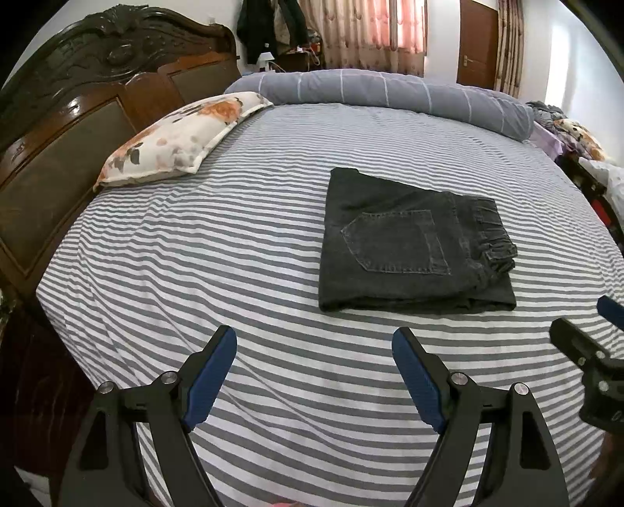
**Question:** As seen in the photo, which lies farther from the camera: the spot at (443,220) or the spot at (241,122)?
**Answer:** the spot at (241,122)

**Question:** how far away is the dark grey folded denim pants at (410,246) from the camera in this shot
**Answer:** 28.7 centimetres

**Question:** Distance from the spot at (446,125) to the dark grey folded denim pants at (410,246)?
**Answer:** 72.3 centimetres

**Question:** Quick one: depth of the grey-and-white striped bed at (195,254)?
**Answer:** 31.0 centimetres

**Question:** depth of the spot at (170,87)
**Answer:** 70.0 centimetres

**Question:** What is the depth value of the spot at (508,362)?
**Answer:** 18.9 centimetres

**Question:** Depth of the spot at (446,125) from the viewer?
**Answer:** 67.6 centimetres

